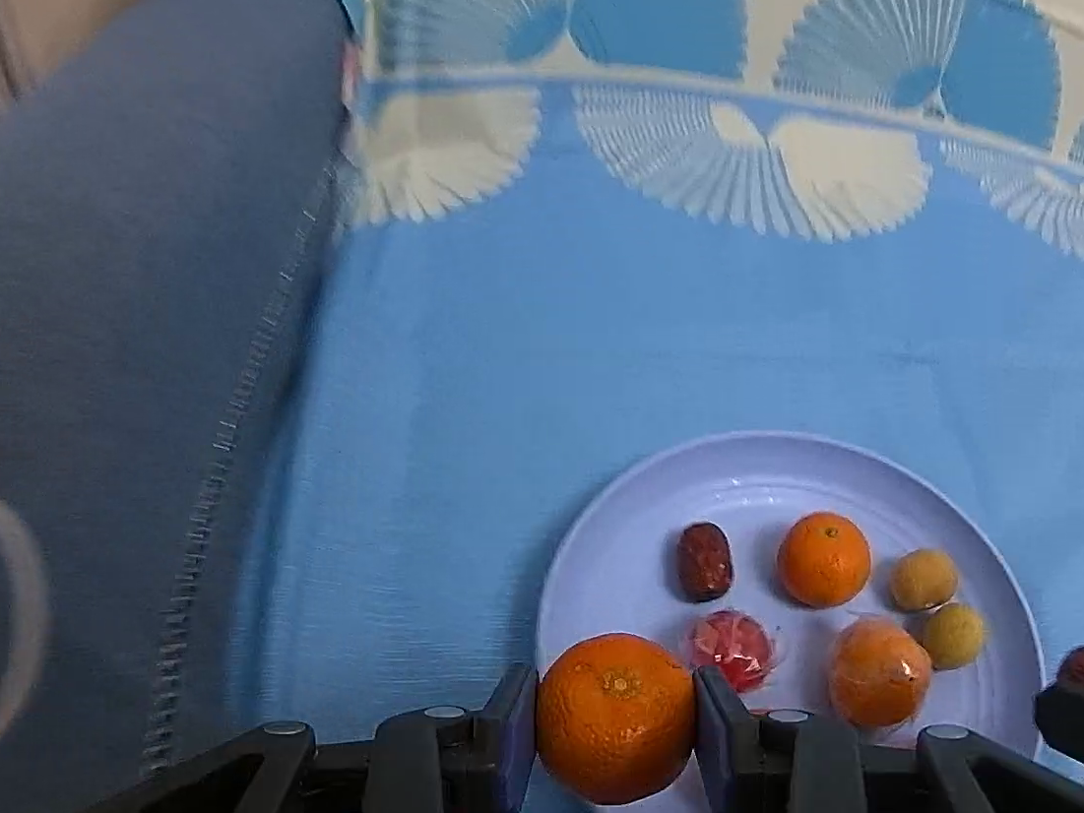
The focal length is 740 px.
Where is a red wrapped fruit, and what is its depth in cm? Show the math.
Pixel: (733, 639)
Endpoints: (694, 624), (771, 671)
Span in the image = sqrt((771 - 694)^2 + (671 - 624)^2) = 90 px
Actual span ≈ 3.2 cm
Distance from the camera = focal length * actual span / span in the image = 740 * 3.2 / 90 = 26.3 cm
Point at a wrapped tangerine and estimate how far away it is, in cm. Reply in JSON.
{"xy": [877, 671], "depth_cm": 24.1}
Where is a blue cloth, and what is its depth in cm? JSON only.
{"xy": [838, 378], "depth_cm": 37.7}
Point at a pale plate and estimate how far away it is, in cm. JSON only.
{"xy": [985, 556], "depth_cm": 28.6}
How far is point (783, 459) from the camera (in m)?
0.314
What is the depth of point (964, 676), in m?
0.271
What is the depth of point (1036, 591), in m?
0.305
